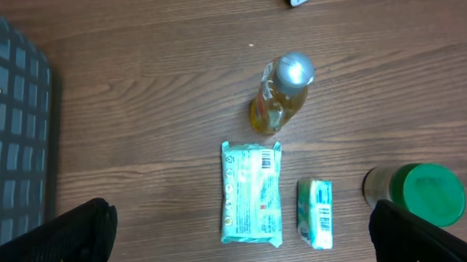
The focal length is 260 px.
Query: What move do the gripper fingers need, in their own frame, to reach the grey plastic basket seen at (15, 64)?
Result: left 23.2 centimeters, up 1.0 centimeters, forward 19.7 centimeters
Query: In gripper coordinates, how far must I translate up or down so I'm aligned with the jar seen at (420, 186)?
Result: down 10.4 centimeters
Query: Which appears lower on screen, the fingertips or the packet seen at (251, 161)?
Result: the fingertips
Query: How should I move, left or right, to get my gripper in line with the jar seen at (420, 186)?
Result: right
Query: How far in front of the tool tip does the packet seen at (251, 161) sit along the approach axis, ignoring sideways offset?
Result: 20.0 centimeters
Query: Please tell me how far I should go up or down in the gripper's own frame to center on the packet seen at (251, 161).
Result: down 11.4 centimeters
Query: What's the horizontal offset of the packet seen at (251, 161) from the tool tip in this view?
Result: right 2.3 centimeters
